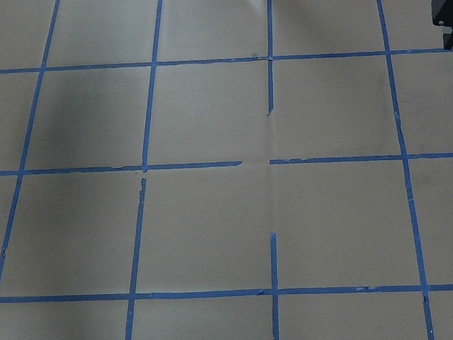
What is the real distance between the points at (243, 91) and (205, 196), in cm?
23.6
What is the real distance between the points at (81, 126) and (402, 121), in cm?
63.1
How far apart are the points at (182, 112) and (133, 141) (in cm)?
11.1
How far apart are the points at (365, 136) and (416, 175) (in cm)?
11.8
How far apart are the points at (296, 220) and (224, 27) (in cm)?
46.6
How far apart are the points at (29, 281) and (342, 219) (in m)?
0.553
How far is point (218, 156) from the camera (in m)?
0.899
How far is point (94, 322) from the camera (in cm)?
77.8
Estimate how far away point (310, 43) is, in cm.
99.1
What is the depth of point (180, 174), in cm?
88.0
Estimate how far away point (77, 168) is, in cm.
90.0
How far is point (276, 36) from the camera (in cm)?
100.4
